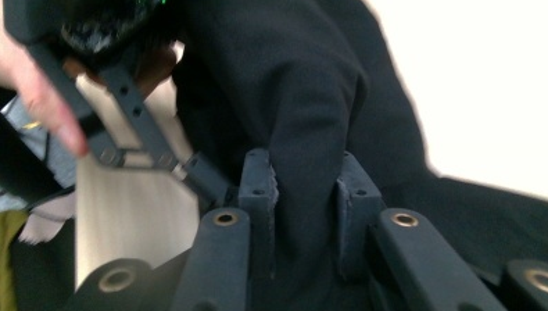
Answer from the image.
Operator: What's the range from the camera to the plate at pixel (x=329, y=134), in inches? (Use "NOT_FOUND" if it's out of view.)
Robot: NOT_FOUND
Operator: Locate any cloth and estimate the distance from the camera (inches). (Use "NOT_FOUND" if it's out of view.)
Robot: (x=310, y=113), 3.7in
